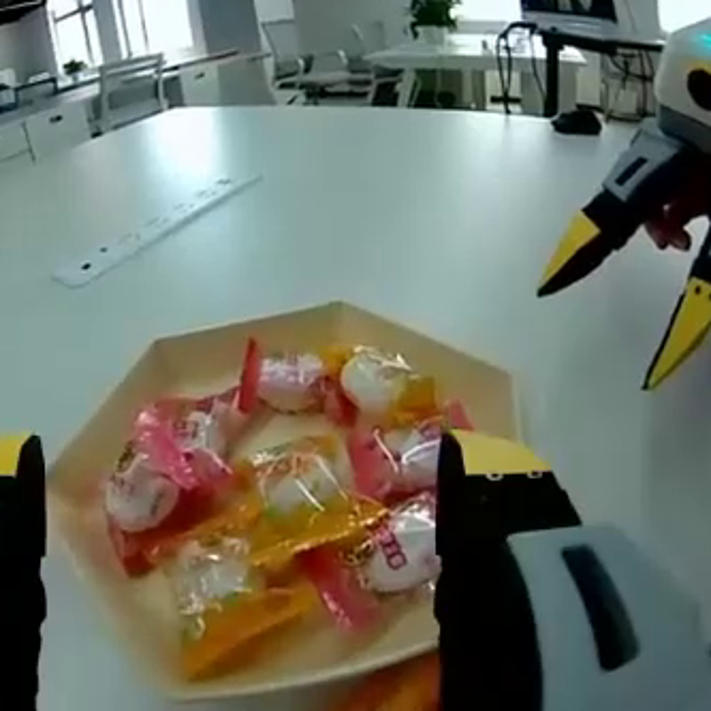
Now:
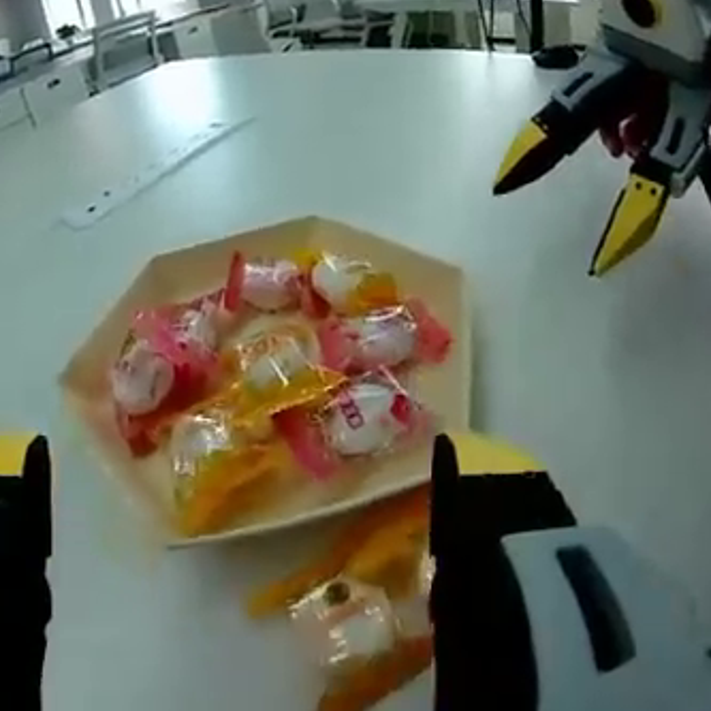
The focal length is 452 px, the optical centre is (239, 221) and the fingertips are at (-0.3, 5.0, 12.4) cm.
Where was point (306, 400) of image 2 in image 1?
[339, 536]
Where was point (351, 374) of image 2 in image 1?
[391, 504]
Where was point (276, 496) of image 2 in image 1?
[300, 641]
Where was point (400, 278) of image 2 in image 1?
[439, 380]
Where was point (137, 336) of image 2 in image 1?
[137, 450]
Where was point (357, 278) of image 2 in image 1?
[398, 387]
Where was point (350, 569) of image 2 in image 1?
out of view
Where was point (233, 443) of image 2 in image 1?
[251, 584]
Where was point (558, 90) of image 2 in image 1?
[610, 178]
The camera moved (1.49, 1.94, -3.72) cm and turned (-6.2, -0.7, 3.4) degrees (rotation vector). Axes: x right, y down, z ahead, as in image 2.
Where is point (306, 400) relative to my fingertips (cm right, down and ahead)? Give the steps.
In image 1: (339, 536)
Lens distortion: too large to triangulate
Estimated depth ≈ 17.6 cm
Right of the camera ≈ 2.8 cm
Down from the camera ≈ 7.4 cm
Offset = (right, down, depth) − fingertips = (2.8, 7.4, 17.6) − (-0.3, 5.0, 12.4) = (3.1, 2.4, 5.2) cm
Between the fingers? no
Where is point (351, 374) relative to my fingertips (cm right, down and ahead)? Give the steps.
In image 1: (391, 504)
Lens distortion: too large to triangulate
Estimated depth ≈ 18.7 cm
Right of the camera ≈ 4.9 cm
Down from the camera ≈ 6.7 cm
Offset = (right, down, depth) − fingertips = (4.9, 6.7, 18.7) − (-0.3, 5.0, 12.4) = (5.2, 1.7, 6.3) cm
Between the fingers? no
